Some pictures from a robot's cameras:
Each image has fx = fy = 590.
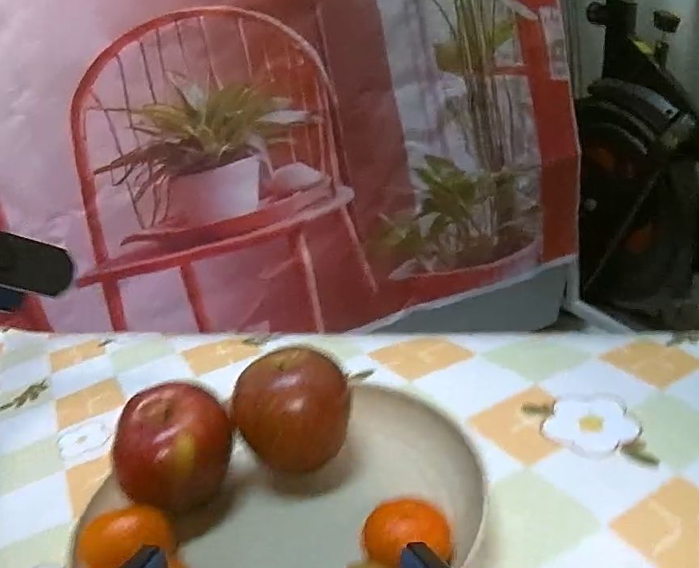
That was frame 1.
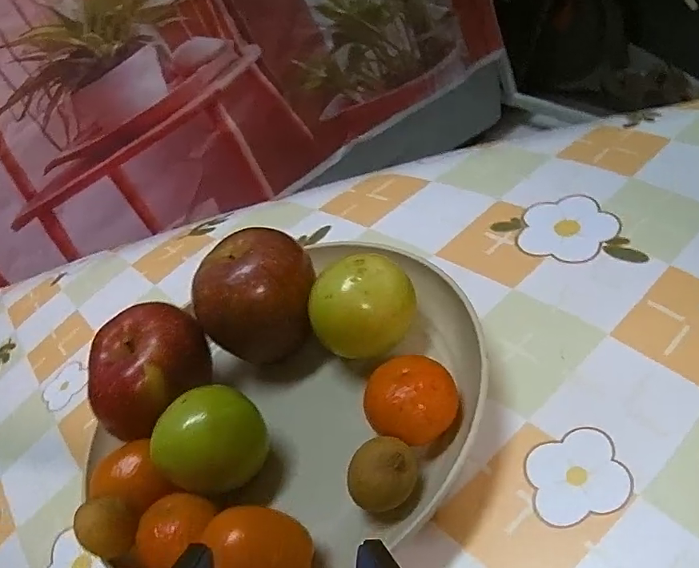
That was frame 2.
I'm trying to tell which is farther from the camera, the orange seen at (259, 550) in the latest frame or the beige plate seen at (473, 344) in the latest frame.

beige plate

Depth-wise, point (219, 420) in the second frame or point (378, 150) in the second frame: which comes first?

point (219, 420) in the second frame

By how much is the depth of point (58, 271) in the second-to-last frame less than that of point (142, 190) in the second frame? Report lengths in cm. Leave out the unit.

69.2

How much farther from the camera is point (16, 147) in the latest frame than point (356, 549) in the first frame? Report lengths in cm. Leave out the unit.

50.6

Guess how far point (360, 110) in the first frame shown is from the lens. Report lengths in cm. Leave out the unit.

96.8

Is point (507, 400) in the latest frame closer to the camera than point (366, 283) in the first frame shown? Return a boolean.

true

